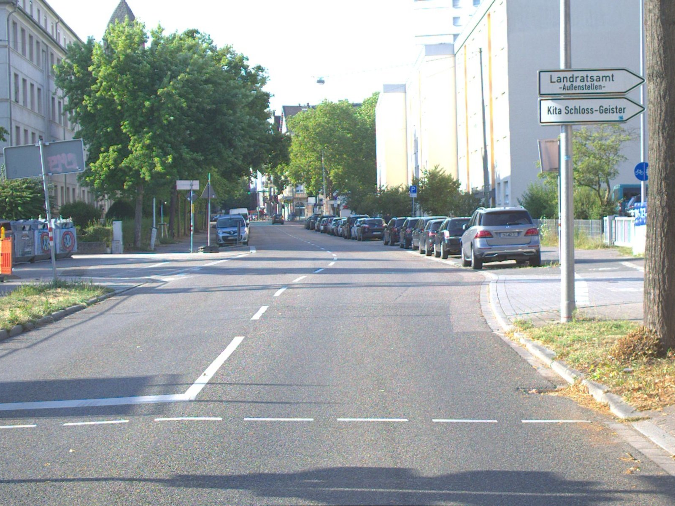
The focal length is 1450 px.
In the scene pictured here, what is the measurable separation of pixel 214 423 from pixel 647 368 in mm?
4019

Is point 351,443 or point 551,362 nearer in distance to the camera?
point 351,443

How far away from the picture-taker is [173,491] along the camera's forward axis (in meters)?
8.19

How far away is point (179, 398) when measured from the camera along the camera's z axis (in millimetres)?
12319

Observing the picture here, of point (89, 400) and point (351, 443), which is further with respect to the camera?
point (89, 400)

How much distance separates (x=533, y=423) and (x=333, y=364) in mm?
4280

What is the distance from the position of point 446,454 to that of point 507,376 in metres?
4.43

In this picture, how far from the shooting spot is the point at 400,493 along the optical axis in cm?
814

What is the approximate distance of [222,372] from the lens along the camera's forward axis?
1421 centimetres

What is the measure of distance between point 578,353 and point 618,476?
6206 mm

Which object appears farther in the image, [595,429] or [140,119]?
[140,119]

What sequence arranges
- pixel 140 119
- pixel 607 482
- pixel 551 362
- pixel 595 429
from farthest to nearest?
pixel 140 119, pixel 551 362, pixel 595 429, pixel 607 482

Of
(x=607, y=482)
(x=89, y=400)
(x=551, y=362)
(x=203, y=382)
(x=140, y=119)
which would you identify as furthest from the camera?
(x=140, y=119)

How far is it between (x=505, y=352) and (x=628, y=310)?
4453 mm

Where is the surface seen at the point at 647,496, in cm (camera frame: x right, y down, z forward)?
(174, 135, 808)

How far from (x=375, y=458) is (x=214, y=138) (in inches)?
2421

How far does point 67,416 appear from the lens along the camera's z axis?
11.6 m

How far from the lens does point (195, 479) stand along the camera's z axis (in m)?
8.58

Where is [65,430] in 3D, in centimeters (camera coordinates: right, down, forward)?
(-202, 131, 1075)

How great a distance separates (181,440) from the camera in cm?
995

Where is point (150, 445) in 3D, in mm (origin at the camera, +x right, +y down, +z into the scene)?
(-1275, 1306, 9870)

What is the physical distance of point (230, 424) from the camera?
35.4ft

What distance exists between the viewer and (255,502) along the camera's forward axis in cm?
799
